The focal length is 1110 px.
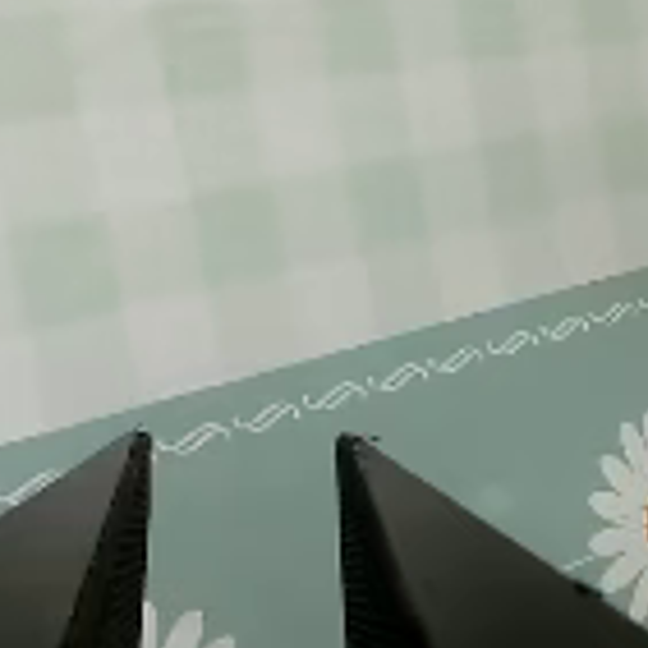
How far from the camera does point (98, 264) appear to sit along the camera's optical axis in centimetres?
42.1

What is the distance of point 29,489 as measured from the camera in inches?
15.86

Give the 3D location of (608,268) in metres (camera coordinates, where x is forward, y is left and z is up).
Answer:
(0.565, -0.143, 0.028)

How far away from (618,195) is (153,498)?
290mm

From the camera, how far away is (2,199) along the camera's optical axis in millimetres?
402

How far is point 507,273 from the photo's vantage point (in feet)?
1.736

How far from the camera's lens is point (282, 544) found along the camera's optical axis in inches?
18.04

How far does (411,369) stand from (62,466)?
0.166 m

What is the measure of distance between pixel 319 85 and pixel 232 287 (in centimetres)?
9.9

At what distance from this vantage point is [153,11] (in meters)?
0.438

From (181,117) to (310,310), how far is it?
0.097 meters

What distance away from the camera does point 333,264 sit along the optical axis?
0.478 metres

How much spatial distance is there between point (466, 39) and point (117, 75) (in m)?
0.178

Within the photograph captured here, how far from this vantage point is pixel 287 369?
0.464 meters

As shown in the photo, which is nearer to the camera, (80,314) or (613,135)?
(80,314)

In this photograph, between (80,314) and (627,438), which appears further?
(627,438)

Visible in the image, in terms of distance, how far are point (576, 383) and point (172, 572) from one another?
228mm

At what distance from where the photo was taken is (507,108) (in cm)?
53.4

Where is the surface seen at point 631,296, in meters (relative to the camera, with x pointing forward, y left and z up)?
(0.573, -0.157, 0.014)

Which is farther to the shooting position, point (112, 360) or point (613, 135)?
point (613, 135)

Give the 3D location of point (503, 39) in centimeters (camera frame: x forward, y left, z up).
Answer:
(53.3, -8.6, 13.7)
